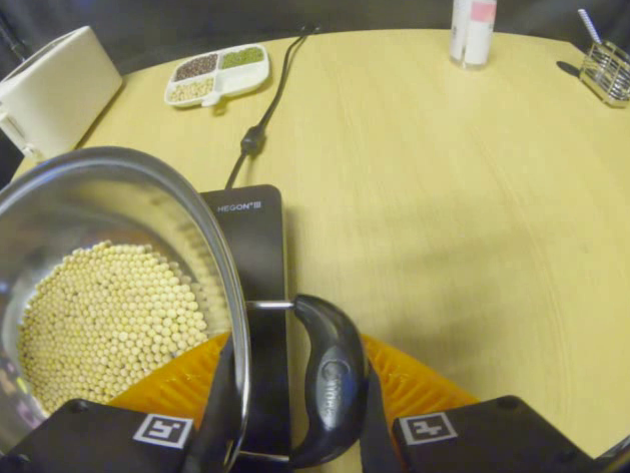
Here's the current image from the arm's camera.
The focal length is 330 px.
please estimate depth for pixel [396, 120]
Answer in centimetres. Maybe 33.5 centimetres.
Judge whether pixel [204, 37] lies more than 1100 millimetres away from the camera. no
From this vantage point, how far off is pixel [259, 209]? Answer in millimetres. It's 219 millimetres away.
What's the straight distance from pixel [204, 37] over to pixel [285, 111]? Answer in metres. I get 0.324 metres.
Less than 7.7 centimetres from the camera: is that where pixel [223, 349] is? no
